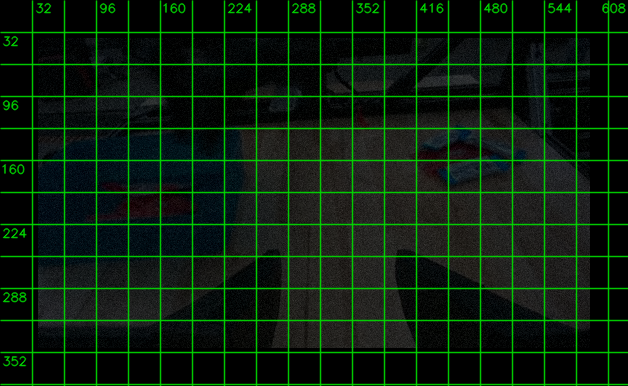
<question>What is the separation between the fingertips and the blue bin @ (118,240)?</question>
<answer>~303 millimetres</answer>
